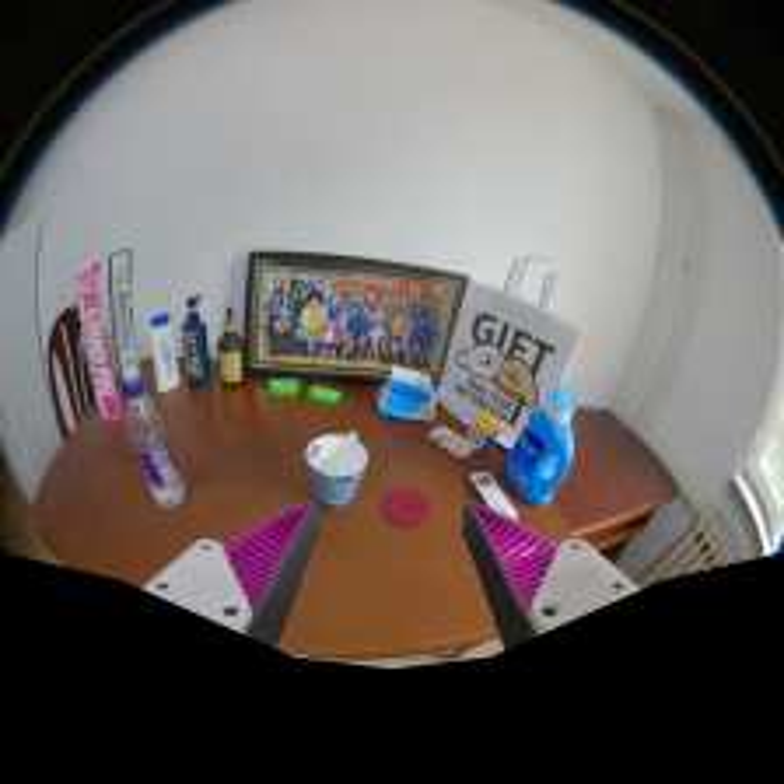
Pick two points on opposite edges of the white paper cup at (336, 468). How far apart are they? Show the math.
Real size: about 12.2 cm
Opposite edges: (336, 435), (336, 509)
Size in the image = 509 - 435 = 74 px
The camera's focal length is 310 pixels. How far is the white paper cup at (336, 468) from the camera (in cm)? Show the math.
Depth = focal length * real size / size in the image = 310 * 12.2 / 74 = 51.1 cm
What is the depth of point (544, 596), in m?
0.064
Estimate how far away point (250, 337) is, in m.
0.755
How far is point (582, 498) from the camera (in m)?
0.685
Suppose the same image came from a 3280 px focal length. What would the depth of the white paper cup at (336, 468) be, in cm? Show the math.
Depth = focal length * real size / size in the image = 3280 * 12.2 / 74 = 540.8 cm
